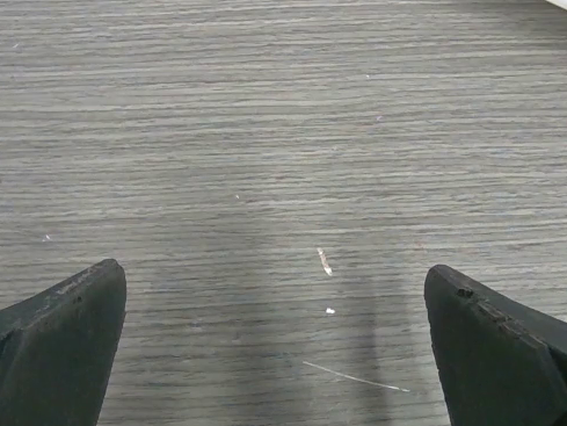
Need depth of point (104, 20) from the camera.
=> ~21.1 cm
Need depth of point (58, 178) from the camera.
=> ~18.8 cm
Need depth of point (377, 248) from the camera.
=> ~18.2 cm
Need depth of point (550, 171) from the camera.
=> ~19.5 cm
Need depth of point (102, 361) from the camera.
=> ~12.9 cm
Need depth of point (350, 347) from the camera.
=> ~17.1 cm
